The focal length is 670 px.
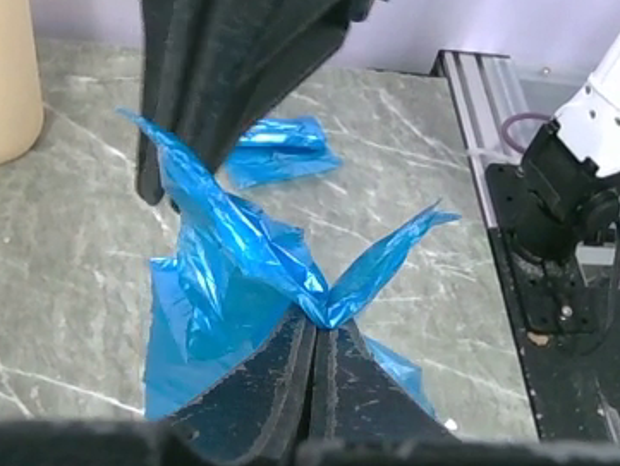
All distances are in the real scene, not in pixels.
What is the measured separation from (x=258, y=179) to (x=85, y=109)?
7.43 inches

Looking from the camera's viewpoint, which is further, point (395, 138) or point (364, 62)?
point (364, 62)

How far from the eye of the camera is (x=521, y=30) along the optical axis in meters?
0.80

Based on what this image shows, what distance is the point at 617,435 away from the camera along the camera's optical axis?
21.22 inches

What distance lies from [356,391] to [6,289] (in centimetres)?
51.6

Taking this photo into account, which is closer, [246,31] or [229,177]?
[246,31]

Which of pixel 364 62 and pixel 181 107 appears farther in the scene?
pixel 364 62

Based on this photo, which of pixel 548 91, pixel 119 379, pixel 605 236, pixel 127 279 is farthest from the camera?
pixel 548 91

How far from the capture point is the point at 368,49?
81.6 cm

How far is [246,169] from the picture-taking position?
2.146ft

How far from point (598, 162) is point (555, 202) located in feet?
0.17

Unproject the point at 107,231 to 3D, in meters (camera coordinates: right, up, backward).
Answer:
(-0.174, 0.002, -0.592)

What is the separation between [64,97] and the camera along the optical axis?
68.1cm

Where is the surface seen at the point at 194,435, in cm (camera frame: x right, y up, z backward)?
(-1.3, -2.3, -7.6)

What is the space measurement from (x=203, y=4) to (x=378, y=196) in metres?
0.51

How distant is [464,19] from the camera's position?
0.79 m

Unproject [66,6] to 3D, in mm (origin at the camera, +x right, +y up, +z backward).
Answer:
(-264, 247, -743)

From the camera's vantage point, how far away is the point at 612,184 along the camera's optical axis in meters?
0.53

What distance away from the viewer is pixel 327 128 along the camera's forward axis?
712 mm

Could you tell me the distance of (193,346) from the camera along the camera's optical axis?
6.99 inches

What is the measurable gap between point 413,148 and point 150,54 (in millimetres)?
566

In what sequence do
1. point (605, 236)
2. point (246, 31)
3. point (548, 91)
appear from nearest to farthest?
1. point (246, 31)
2. point (605, 236)
3. point (548, 91)

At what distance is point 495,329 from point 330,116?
288 mm
